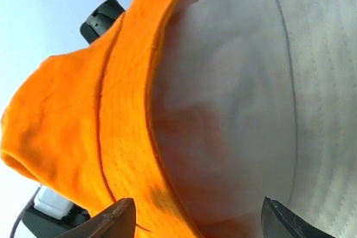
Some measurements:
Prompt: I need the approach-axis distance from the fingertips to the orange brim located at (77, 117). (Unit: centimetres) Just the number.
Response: 5.7

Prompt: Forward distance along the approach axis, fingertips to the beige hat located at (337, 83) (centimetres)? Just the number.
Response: 4.8

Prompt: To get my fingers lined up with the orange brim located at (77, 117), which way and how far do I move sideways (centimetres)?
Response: left 6.7

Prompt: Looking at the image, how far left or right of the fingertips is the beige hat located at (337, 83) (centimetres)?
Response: right 6.5

